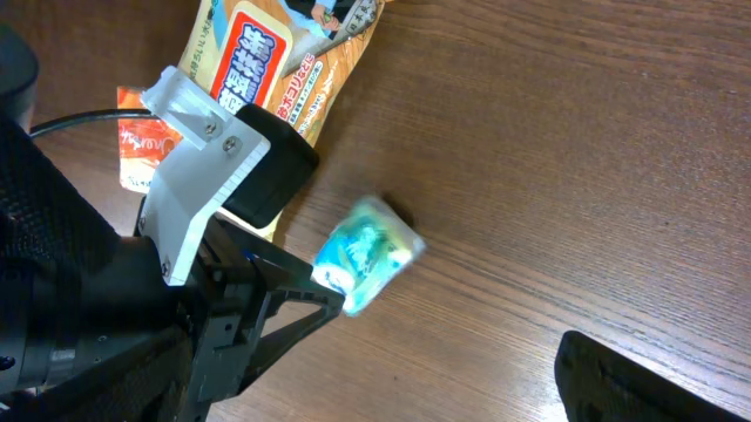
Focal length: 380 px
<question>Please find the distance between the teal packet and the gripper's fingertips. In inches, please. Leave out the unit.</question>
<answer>6.3</answer>
